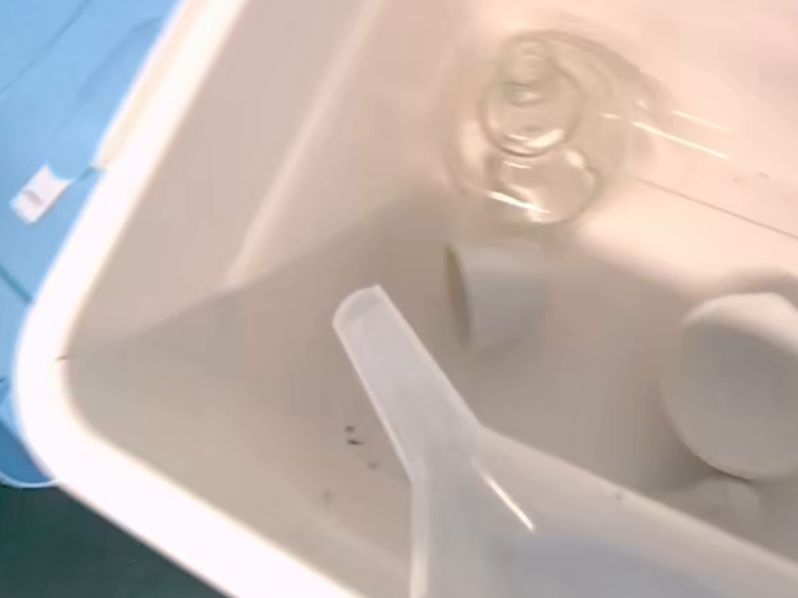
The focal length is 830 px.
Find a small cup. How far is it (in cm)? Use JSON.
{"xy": [493, 292], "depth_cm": 32.7}
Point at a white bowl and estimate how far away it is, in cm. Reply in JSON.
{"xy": [750, 381], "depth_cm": 31.9}
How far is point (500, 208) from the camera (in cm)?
33.3
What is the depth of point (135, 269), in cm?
22.2
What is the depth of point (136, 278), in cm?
22.3
